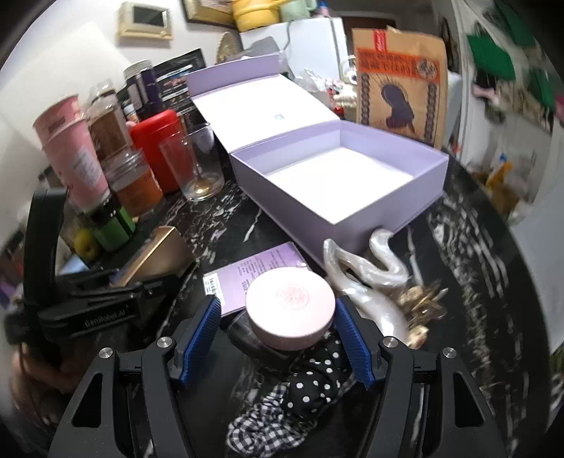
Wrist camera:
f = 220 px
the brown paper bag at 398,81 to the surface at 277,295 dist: 35.2 centimetres
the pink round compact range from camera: 11.0 centimetres
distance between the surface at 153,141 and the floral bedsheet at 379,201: no floral bedsheet in this image
